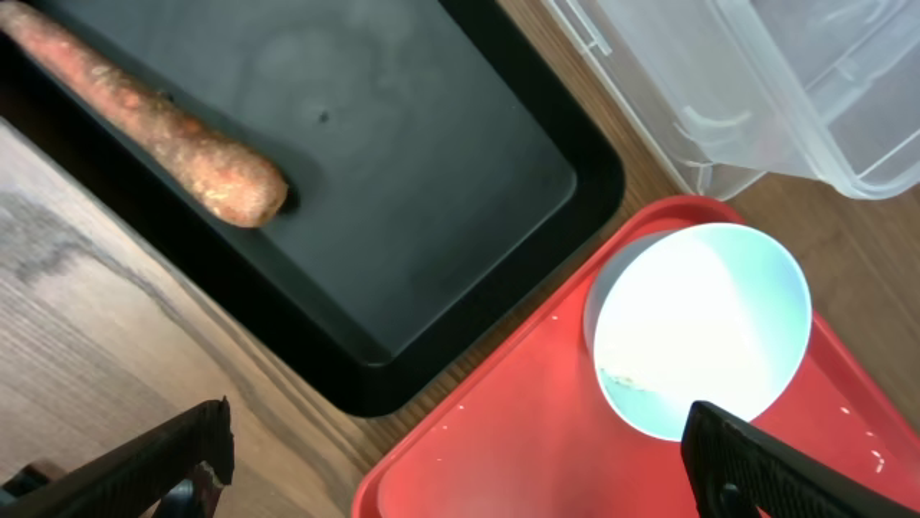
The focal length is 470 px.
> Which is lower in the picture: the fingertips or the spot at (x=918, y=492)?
the spot at (x=918, y=492)
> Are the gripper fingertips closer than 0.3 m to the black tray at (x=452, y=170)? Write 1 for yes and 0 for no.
1
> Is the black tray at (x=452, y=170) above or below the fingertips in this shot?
above
